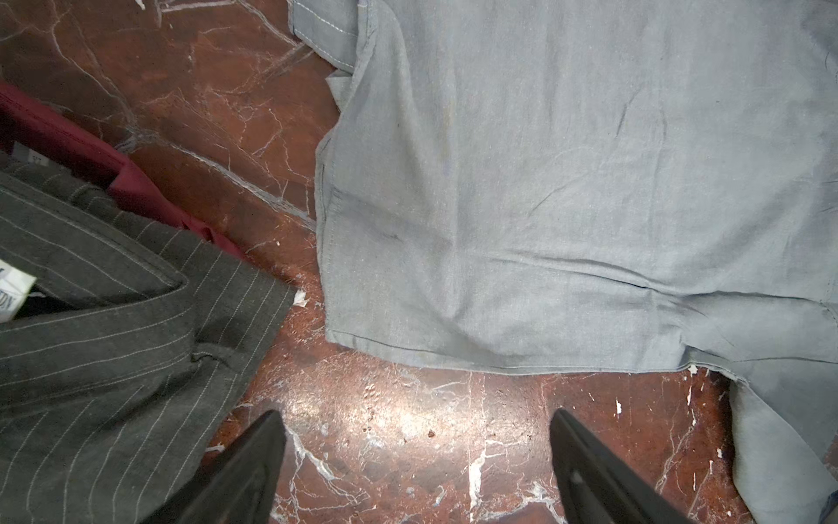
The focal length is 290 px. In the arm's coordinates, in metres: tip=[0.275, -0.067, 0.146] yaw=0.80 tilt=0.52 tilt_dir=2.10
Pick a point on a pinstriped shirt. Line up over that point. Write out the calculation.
Pinstriped shirt: at (91, 354)
Where the gripper would land: (390, 345)
Gap right in the image ≈ -0.141 m
Gap up in the image ≈ 0.013 m (measured parallel to the ground, though from here the point appears below the landing spot)
Image right, in the arm's axes = (cos(yaw), sin(yaw)) = (cos(0.80), sin(0.80)) = (0.697, 0.717)
Image up, in the arm's axes = (-sin(yaw), cos(yaw)) = (-0.717, 0.697)
Move = gap right * image right + gap up * image up = -0.141 * (0.697, 0.717) + 0.013 * (-0.717, 0.697) = (-0.108, -0.092) m
New position = tip + move = (0.275, -0.067) + (-0.108, -0.092) = (0.167, -0.159) m
Distance to move = sqrt((-0.108)^2 + (-0.092)^2) = 0.142 m
Lined up already (within 0.02 m)? 0.142 >= 0.02, so no
